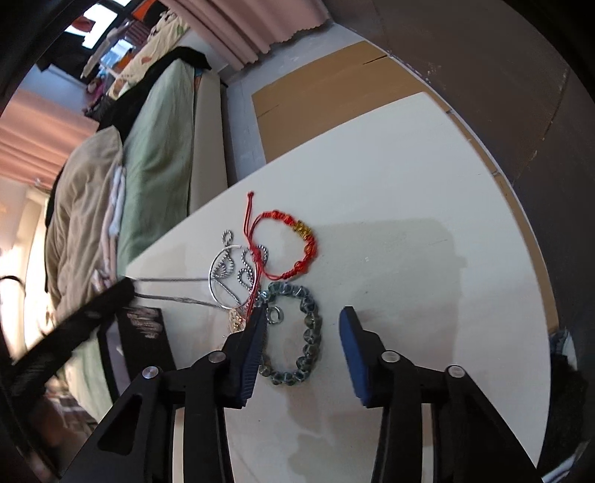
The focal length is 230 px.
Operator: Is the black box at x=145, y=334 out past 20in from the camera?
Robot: No
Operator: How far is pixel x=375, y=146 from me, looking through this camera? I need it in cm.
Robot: 14.0cm
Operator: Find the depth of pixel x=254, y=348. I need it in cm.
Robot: 9.1cm
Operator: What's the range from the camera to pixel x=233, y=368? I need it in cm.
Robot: 7.4cm
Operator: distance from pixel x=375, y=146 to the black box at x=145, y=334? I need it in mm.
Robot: 264mm
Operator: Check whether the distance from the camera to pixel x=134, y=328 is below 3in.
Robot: No
